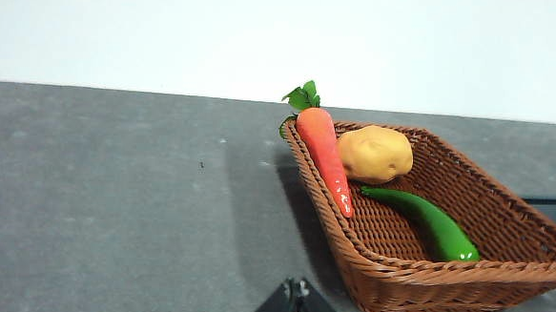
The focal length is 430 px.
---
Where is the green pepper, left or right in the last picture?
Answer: Right.
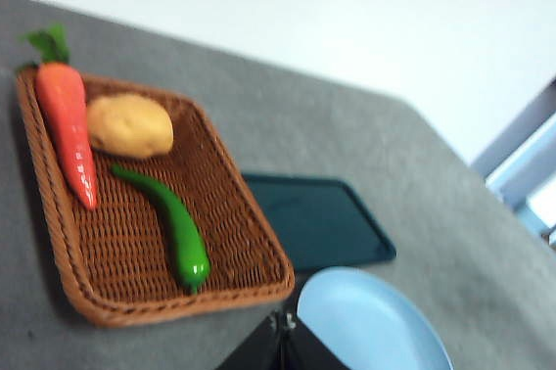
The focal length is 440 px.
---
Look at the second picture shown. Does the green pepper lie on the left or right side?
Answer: Left.
